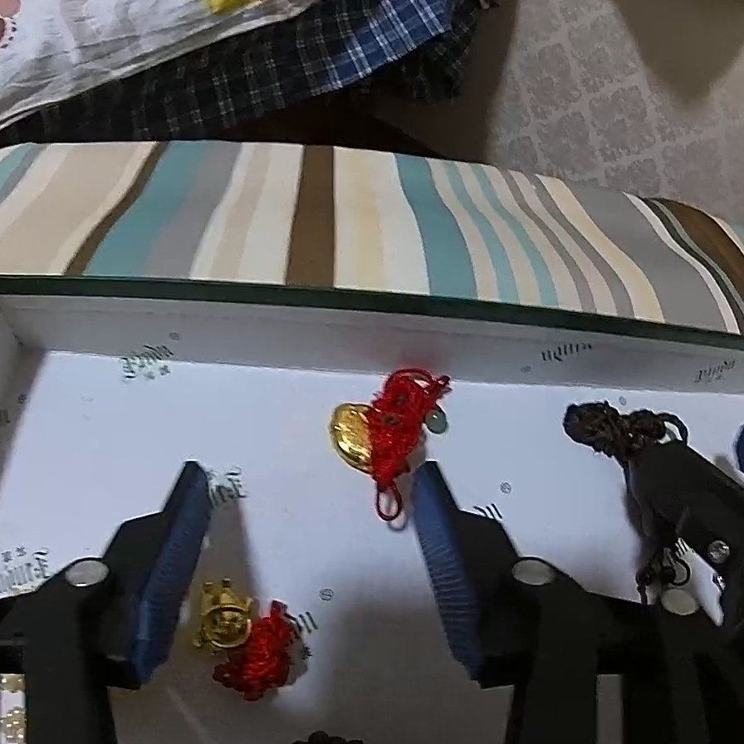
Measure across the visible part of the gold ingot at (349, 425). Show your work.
Physical span ~ 1.8 cm
Endpoints: (349, 403), (349, 465)
Apparent span = 465 - 403 = 62 px
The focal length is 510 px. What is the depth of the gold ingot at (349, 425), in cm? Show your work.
Distance from the camera = focal length * physical span / apparent span = 510 * 1.8 / 62 = 14.8 cm
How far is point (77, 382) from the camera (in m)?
0.150
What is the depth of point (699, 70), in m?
0.474
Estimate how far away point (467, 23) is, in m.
0.679
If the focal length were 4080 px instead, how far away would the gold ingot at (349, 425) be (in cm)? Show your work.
Distance from the camera = focal length * physical span / apparent span = 4080 * 1.8 / 62 = 118.5 cm
